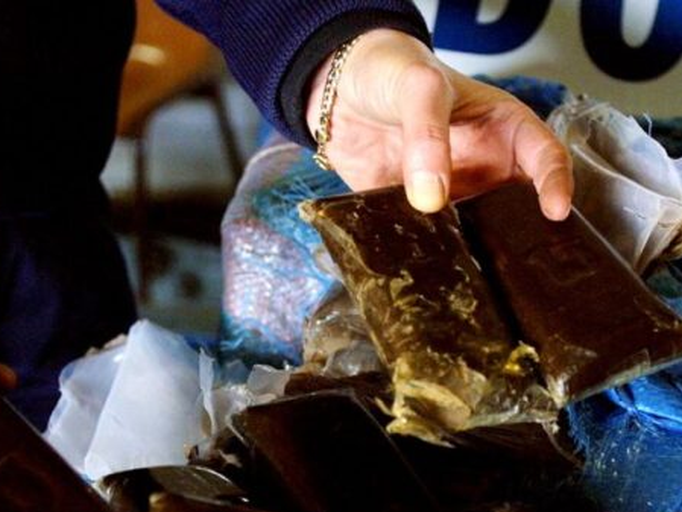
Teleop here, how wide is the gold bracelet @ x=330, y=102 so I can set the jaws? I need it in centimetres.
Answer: Around 0.5 cm.
